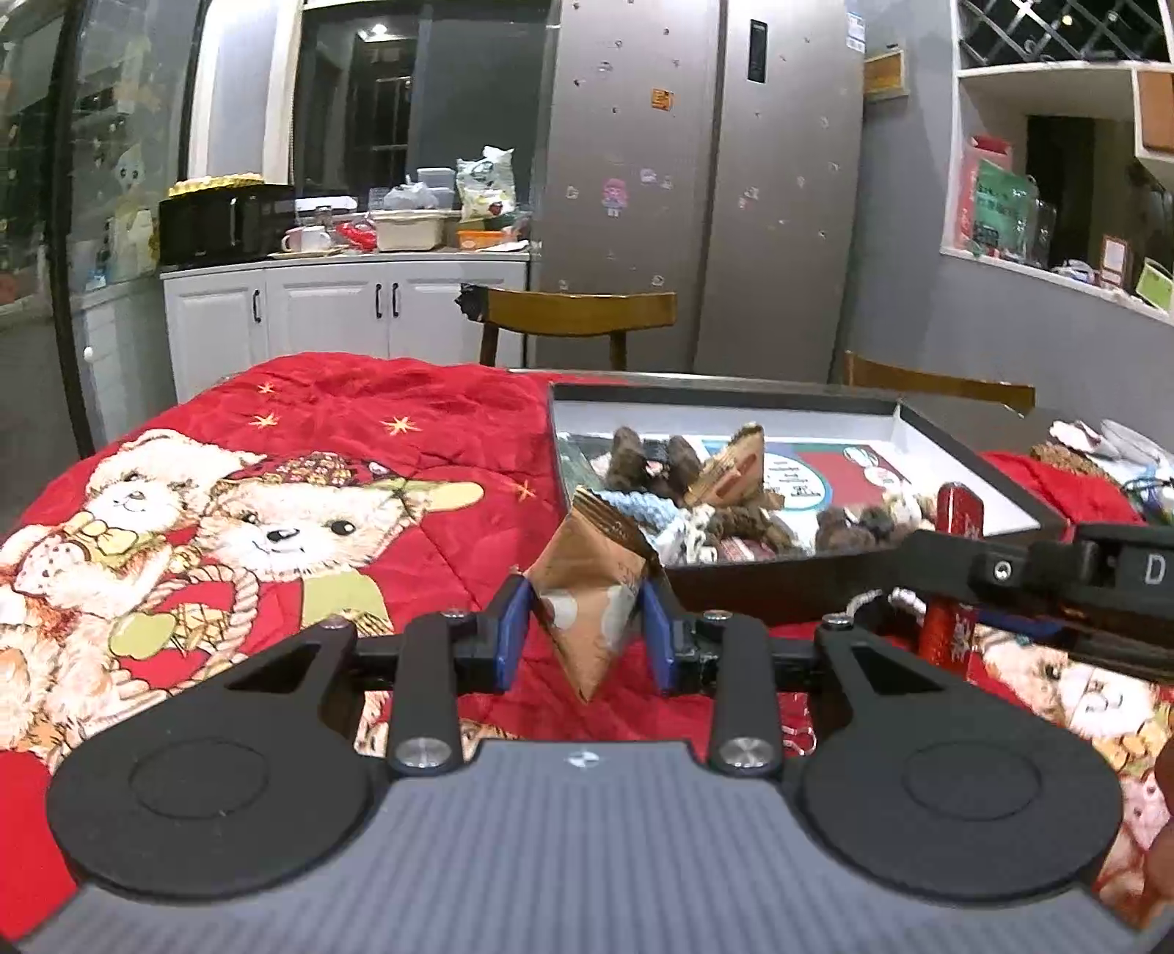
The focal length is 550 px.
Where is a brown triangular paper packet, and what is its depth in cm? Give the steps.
Pixel: (588, 594)
Edge pixels: (554, 644), (630, 520)
Span in pixels = sqrt((630 - 554)**2 + (644 - 520)**2) = 145 px
True span ~ 3.9 cm
Distance from the camera = focal length * true span / span in pixels = 550 * 3.9 / 145 = 14.8 cm
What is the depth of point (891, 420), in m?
0.452
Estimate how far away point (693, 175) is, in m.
1.328
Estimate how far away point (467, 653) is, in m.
0.099
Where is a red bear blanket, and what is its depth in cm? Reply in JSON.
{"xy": [309, 440], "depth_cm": 37.9}
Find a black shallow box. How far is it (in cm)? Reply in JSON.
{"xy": [808, 588], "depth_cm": 22.9}
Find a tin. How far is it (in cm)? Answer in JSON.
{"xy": [954, 513], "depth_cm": 14.7}
